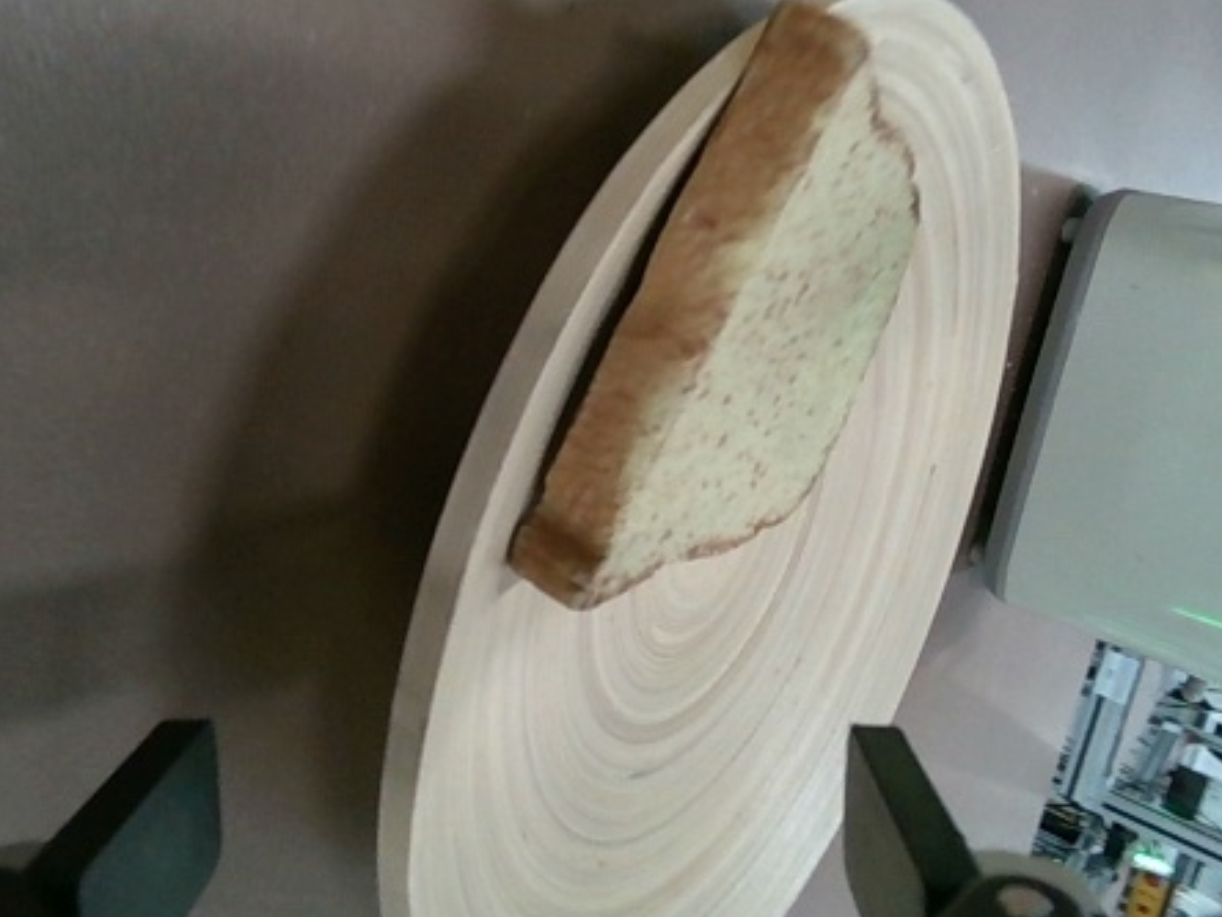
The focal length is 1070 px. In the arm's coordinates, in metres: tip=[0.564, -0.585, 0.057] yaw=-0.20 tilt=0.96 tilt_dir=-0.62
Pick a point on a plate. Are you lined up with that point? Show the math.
Plate: pixel (609, 783)
Where the gripper would land if it went straight down: (435, 730)
Offset right in the picture ≈ 0.078 m
Offset up in the picture ≈ -0.090 m
Picture right, in the arm's axes = (cos(yaw), sin(yaw)) = (cos(-0.20), sin(-0.20)) = (0.980, -0.199)
Picture up, in the arm's axes = (-sin(yaw), cos(yaw)) = (0.199, 0.980)
Move = offset right × picture right + offset up × picture up = 0.078 × (0.980, -0.199) + (-0.090) × (0.199, 0.980) = (0.059, -0.104) m
New position = tip + move = (0.564, -0.585) + (0.059, -0.104) = (0.623, -0.689) m
Distance to move = √(0.059² + (-0.104)²) = 0.120 m
Lined up (within 0.02 m)? 0.120 ≥ 0.02, so no
